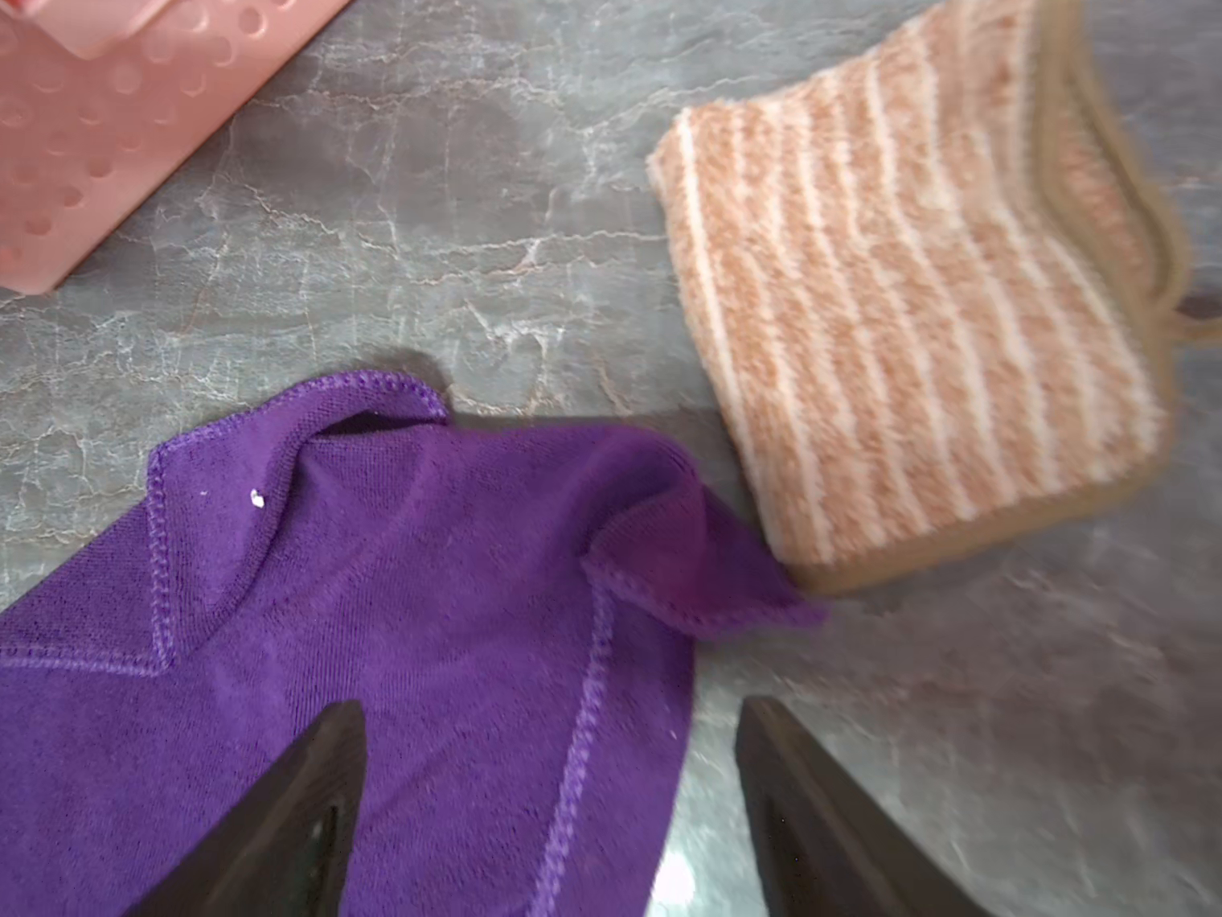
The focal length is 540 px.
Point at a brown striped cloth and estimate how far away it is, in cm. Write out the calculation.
Location: (931, 258)
Edges: (866, 53), (1058, 519)
Size in the image = √((1058 - 866)² + (519 - 53)²) = 504 px
Actual size ≈ 13.5 cm
Distance = focal length · actual size / size in the image = 540 · 13.5 / 504 = 14.5 cm
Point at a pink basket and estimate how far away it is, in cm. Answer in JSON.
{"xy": [30, 80], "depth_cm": 15.9}
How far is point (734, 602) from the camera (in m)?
0.152
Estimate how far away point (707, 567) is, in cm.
15.8
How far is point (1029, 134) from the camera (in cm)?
14.9
